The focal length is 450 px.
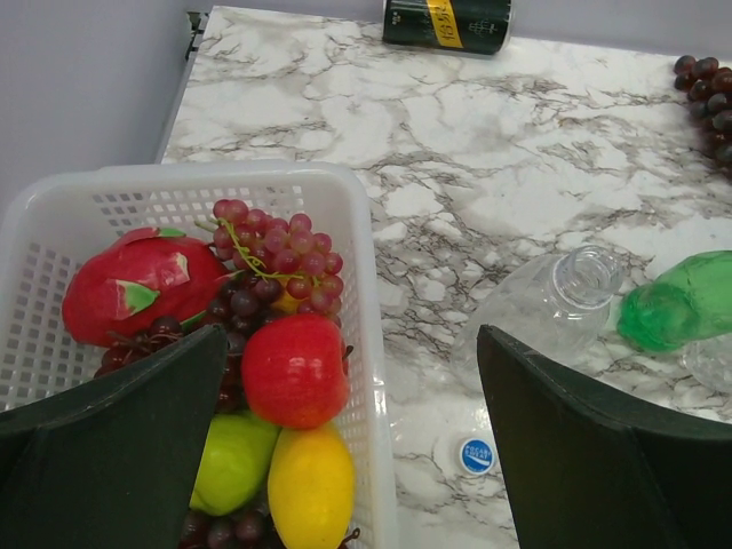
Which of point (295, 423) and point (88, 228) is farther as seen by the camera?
point (88, 228)

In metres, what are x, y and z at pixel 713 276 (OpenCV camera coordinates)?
(0.239, -0.003, 0.308)

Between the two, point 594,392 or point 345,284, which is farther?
point 345,284

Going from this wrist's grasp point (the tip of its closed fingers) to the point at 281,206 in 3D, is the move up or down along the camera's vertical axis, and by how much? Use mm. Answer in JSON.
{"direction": "up", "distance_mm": 78}

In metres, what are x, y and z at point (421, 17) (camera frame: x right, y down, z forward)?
(0.058, -0.291, 0.493)

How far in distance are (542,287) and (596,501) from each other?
174 millimetres

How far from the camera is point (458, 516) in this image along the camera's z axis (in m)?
0.36

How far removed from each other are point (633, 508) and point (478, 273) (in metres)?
0.38

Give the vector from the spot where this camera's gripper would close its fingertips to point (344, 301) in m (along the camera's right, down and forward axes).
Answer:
(-0.012, -0.003, 0.191)

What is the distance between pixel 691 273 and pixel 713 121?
0.831ft

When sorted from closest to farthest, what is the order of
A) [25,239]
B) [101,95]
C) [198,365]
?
[198,365]
[25,239]
[101,95]

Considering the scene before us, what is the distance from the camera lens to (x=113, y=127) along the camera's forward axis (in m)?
0.45

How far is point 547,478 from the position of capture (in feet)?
0.30

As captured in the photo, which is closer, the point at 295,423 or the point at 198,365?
the point at 198,365

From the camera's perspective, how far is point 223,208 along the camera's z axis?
13.48 inches

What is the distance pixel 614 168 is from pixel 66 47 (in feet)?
1.76

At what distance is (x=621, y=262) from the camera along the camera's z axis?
0.44 meters

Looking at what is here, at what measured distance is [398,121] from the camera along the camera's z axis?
49.5cm

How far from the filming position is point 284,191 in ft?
1.16

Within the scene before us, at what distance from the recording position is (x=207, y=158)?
469 millimetres

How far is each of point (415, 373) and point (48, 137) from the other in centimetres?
36.3

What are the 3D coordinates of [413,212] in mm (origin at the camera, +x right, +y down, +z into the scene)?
(45, -69, 454)

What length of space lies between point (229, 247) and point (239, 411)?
0.12 metres

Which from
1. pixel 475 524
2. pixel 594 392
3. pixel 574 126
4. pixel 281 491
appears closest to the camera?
pixel 594 392

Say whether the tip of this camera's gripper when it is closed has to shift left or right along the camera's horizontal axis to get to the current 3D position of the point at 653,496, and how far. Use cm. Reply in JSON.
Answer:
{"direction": "right", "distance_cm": 4.4}

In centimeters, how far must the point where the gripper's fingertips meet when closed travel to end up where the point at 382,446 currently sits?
15.3

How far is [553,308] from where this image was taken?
0.765 feet
